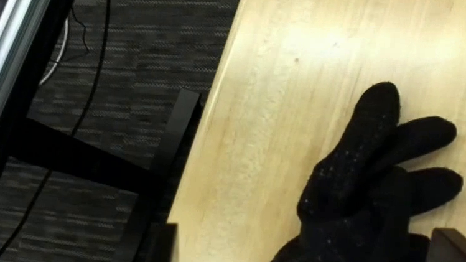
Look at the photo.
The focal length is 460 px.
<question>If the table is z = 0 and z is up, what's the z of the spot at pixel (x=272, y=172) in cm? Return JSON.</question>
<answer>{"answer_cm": 0.0}</answer>
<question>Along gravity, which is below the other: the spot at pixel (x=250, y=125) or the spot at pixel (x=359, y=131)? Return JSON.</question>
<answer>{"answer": "spot at pixel (x=250, y=125)"}</answer>
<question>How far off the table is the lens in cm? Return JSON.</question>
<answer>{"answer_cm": 30.0}</answer>
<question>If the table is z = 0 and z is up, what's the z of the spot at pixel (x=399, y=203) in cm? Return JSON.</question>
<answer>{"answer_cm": 3.3}</answer>
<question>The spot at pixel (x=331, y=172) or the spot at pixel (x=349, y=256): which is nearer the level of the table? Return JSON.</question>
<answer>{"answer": "spot at pixel (x=331, y=172)"}</answer>
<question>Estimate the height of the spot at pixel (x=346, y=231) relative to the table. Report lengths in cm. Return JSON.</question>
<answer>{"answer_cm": 5.0}</answer>
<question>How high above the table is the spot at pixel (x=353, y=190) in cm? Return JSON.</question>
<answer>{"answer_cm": 2.6}</answer>
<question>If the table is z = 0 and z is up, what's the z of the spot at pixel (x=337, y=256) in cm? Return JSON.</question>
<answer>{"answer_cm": 5.4}</answer>
